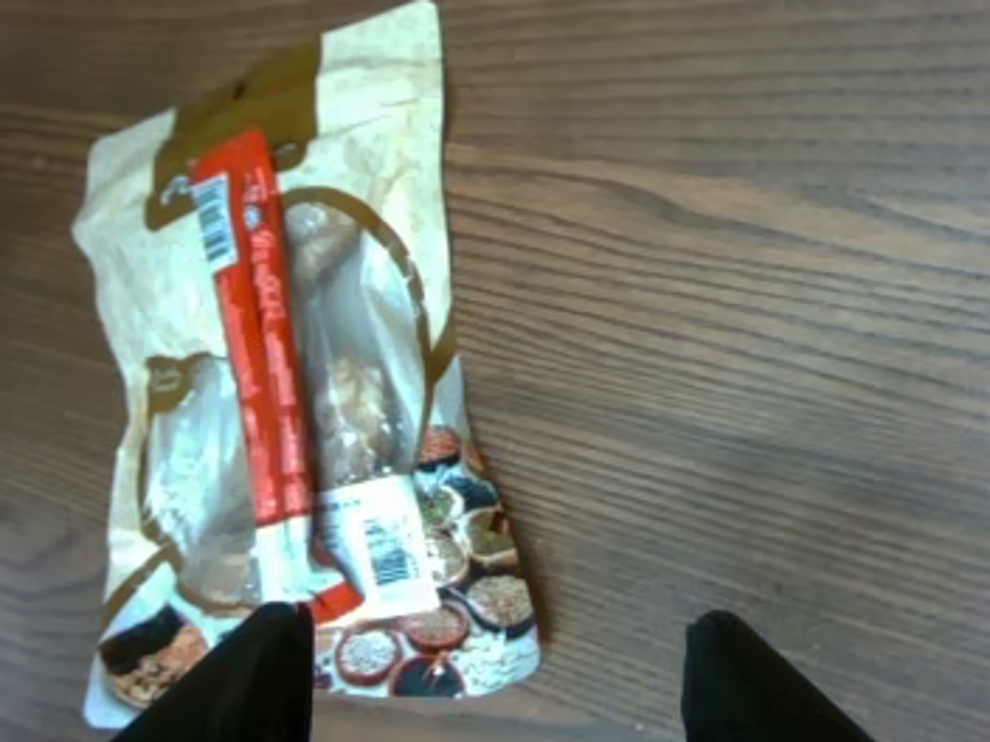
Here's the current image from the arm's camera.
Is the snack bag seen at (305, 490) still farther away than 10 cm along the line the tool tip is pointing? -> Yes
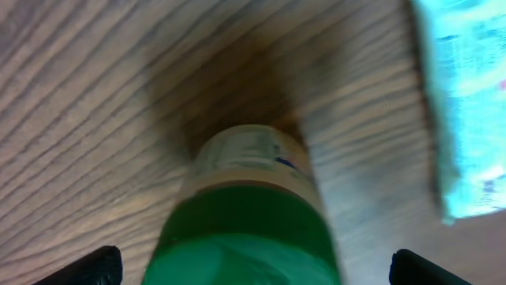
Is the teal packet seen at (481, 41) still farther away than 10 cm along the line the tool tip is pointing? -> No
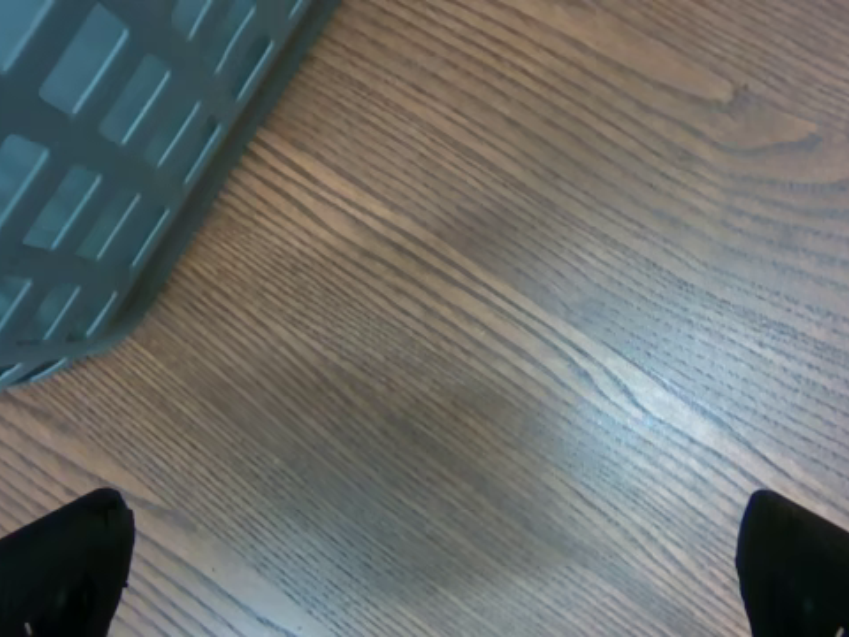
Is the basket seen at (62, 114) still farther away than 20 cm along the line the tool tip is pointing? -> No
